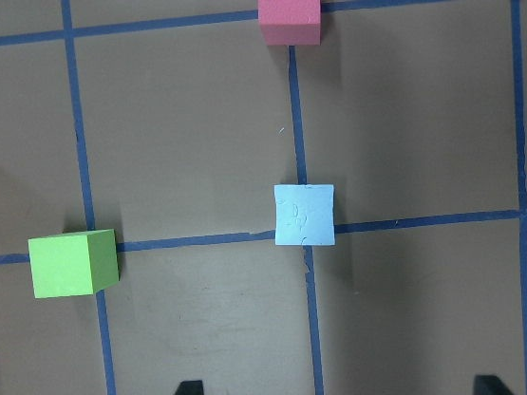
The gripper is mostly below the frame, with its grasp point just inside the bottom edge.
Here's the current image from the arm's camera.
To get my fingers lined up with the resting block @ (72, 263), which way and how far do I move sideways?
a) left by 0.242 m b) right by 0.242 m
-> a) left by 0.242 m
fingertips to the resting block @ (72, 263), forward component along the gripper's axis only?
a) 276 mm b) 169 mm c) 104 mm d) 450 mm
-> a) 276 mm
